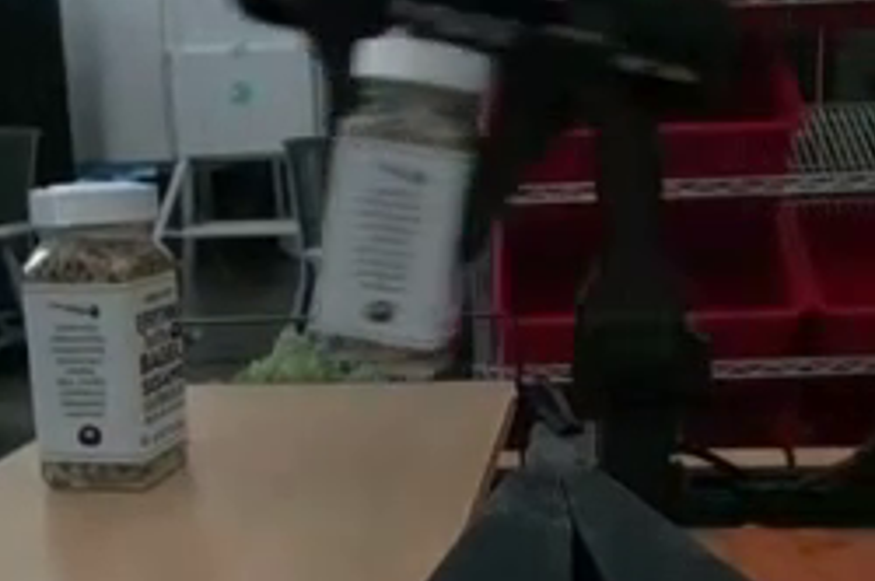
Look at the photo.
Of the right or left border of the picture, which does the standing jar at (x=103, y=334) sit nearer to?

Left.

With y measured downward from the top of the image, whose center has the lower y number, the standing jar at (x=103, y=334) or the white-lidded spice jar at (x=390, y=215)?

The white-lidded spice jar.

Suppose the image is a map with north at the bottom. Is the white-lidded spice jar at (x=390, y=215) north of the standing jar at (x=103, y=334)?

No.

Is the white-lidded spice jar at (x=390, y=215)'s center x pixel coordinate less than the standing jar at (x=103, y=334)'s?

No.

